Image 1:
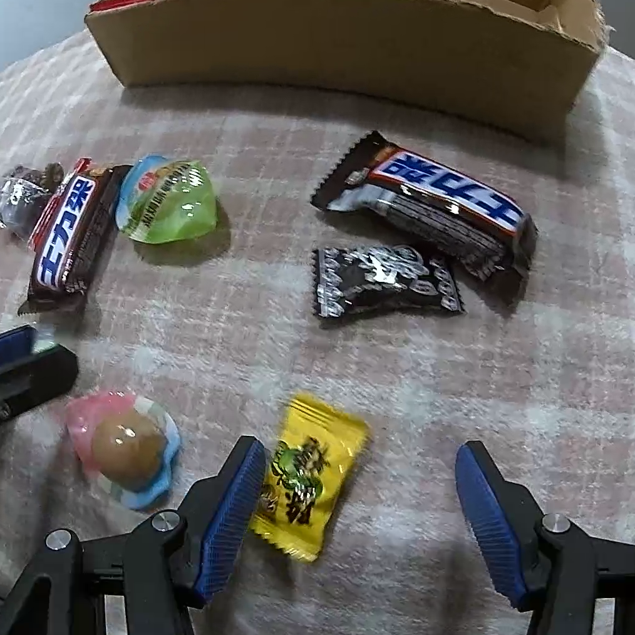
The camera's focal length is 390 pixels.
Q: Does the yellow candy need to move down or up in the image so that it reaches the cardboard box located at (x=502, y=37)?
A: up
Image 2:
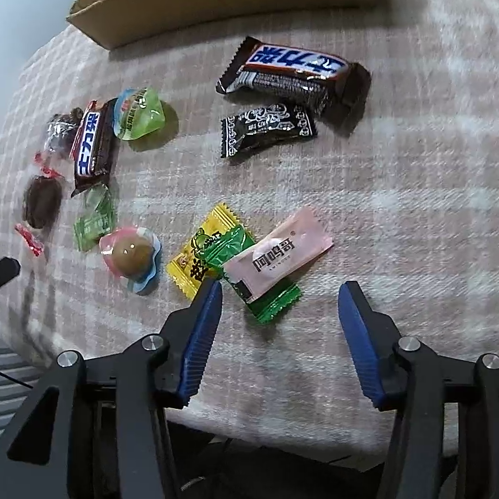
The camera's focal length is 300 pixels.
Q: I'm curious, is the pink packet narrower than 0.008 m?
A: nope
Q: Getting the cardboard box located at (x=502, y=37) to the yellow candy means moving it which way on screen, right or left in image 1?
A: left
